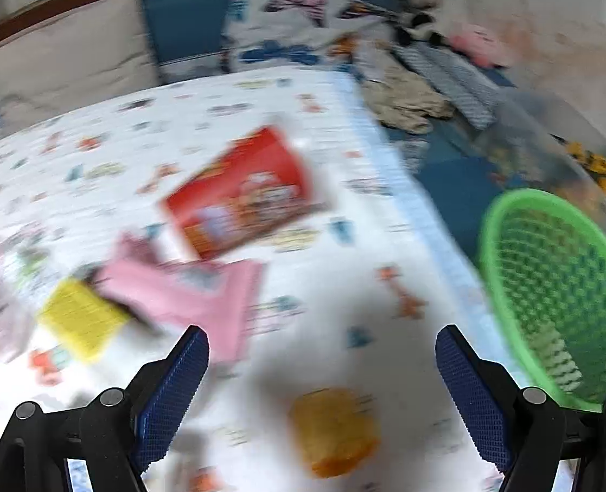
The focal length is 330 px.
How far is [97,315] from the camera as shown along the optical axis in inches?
6.81

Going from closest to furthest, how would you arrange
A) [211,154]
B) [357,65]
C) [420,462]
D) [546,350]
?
[420,462]
[211,154]
[546,350]
[357,65]

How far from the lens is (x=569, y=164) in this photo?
1.769 feet

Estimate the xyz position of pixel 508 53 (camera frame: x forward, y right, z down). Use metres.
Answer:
(0.850, 0.701, -0.666)

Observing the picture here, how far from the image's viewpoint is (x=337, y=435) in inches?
6.71

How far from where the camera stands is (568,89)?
68.0cm

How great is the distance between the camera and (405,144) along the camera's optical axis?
849 mm

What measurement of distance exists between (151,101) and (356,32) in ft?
2.818

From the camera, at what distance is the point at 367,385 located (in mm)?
212

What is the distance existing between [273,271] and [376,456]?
15.8 centimetres

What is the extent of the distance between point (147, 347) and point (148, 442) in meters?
0.171

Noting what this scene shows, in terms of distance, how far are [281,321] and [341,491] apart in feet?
0.420

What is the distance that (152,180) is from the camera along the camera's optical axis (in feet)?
1.043

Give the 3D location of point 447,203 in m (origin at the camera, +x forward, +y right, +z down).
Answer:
(0.741, 0.343, -0.101)

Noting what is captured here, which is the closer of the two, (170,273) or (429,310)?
(170,273)

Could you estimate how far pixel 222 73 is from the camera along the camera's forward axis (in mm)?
1001

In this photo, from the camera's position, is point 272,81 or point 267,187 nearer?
point 267,187

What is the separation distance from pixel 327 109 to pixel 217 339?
1.064 feet

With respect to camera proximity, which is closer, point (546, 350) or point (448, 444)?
point (448, 444)

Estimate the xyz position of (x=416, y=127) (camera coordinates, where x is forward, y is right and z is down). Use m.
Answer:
(0.897, 0.332, -0.350)

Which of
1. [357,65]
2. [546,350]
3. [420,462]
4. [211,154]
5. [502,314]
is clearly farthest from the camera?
[357,65]

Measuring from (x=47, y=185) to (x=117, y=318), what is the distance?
10.40 inches

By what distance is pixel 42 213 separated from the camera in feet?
0.935
